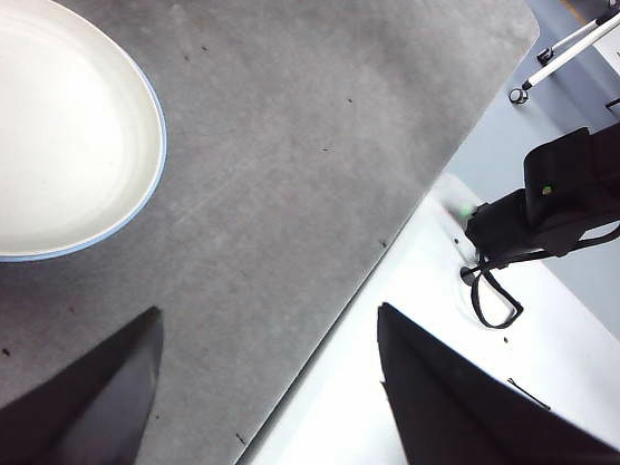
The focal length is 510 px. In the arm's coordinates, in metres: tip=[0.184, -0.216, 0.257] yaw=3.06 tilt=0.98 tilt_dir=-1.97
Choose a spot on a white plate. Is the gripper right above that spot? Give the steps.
White plate: at (38, 138)
Going straight down, the gripper lands at: (110, 434)
Offset right in the picture: about -0.079 m
Offset up in the picture: about 0.162 m
Picture right, in the arm's axes = (cos(yaw), sin(yaw)) = (cos(3.06), sin(3.06)) = (-0.997, 0.082)
Picture up, in the arm's axes = (-sin(yaw), cos(yaw)) = (-0.082, -0.997)
Move = offset right * picture right + offset up * picture up = -0.079 * (-0.997, 0.082) + 0.162 * (-0.082, -0.997) = (0.065, -0.168) m
Goal = tip + move = (0.184, -0.216) + (0.065, -0.168) = (0.249, -0.384) m
Distance to move = sqrt(0.065^2 + (-0.168)^2) = 0.180 m
Lined up (within 0.02 m)? 0.180 >= 0.02, so no
